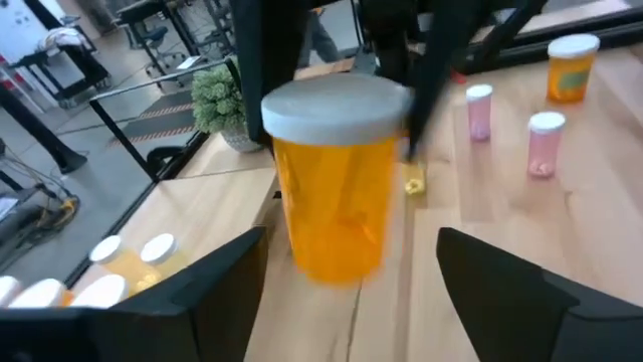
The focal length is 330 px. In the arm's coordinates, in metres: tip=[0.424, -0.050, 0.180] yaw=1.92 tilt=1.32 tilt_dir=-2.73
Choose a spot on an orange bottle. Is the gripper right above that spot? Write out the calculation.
Orange bottle: pixel (342, 181)
Where the gripper would land: (354, 241)
Offset right in the picture ≈ 0.001 m
Offset up in the picture ≈ -0.005 m, after correcting for the viewing angle (in raw pixels, the point is above the landing spot)
Picture right, in the arm's axes = (cos(yaw), sin(yaw)) = (cos(1.92), sin(1.92)) = (-0.342, 0.940)
Picture up, in the arm's axes = (-sin(yaw), cos(yaw)) = (-0.940, -0.342)
Move = offset right × picture right + offset up × picture up = 0.001 × (-0.342, 0.940) + (-0.005) × (-0.940, -0.342) = (0.004, 0.003) m
Goal = tip + move = (0.424, -0.050) + (0.004, 0.003) = (0.428, -0.047) m
Distance to move = √(0.004² + 0.003²) = 0.005 m
Lined up (within 0.02 m)? 0.005 < 0.02, so yes
